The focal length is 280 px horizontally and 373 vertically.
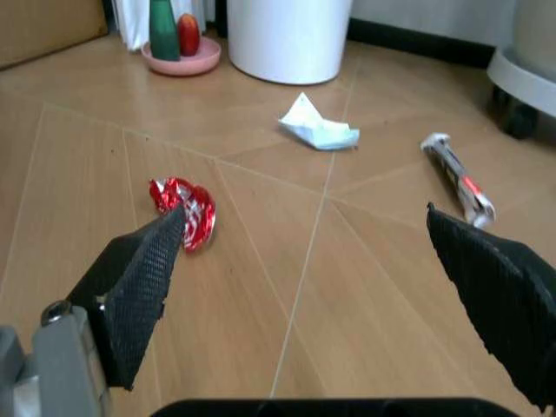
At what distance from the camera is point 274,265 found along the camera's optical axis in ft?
1.25

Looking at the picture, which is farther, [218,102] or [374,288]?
[218,102]

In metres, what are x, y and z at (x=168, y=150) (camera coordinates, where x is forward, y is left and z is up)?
(0.529, 0.200, 0.085)

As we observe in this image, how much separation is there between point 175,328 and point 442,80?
0.97 metres

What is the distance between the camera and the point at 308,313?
342 mm

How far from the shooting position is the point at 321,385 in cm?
29.1

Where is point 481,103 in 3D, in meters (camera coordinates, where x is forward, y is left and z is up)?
(0.807, -0.598, 0.232)

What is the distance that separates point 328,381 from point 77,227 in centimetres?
36.7

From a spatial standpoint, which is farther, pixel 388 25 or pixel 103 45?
pixel 388 25

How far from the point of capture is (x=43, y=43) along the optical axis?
0.75 meters

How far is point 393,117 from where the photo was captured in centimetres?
70.1

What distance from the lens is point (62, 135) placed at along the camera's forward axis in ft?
1.75

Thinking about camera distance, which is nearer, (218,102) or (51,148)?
(51,148)

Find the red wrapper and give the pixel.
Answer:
(187, 211)

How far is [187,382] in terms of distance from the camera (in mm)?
282

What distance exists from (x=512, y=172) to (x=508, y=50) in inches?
12.59

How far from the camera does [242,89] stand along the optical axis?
2.405 ft

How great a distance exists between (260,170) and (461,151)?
0.46 meters
